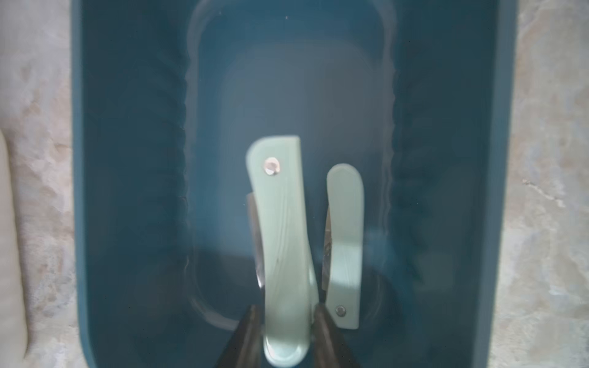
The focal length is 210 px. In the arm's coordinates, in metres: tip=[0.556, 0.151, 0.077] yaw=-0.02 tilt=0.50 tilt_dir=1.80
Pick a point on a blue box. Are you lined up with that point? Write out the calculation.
Blue box: at (128, 160)
Where the gripper would land: (287, 310)
Gap right in the picture ≈ -0.087 m
Gap up in the picture ≈ 0.067 m
Picture right, in the arm's axes = (cos(yaw), sin(yaw)) = (cos(-0.02), sin(-0.02)) = (1.000, -0.020)
Picture up, in the arm's axes = (-sin(yaw), cos(yaw)) = (0.020, 1.000)
Move = gap right × picture right + gap up × picture up = -0.087 × (1.000, -0.020) + 0.067 × (0.020, 1.000) = (-0.086, 0.069) m
New position = tip + move = (0.556, 0.151) + (-0.086, 0.069) = (0.470, 0.220) m
Length of the move = √((-0.086)² + 0.069²) = 0.110 m
Lined up (within 0.02 m)? 0.110 ≥ 0.02, so no
